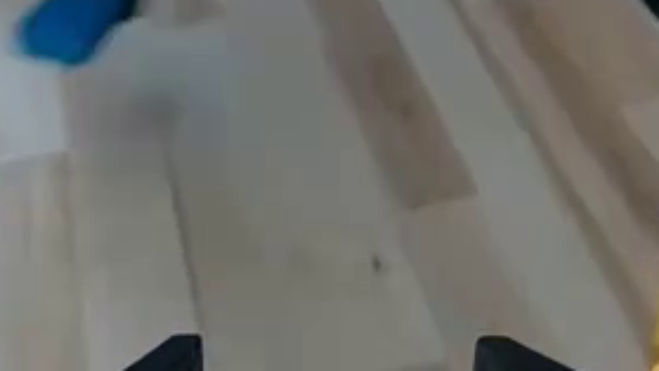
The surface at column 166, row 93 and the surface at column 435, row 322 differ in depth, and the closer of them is the surface at column 435, row 322.
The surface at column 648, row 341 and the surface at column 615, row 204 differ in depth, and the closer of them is the surface at column 648, row 341.
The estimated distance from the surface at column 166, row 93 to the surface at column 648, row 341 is 9.6 inches.
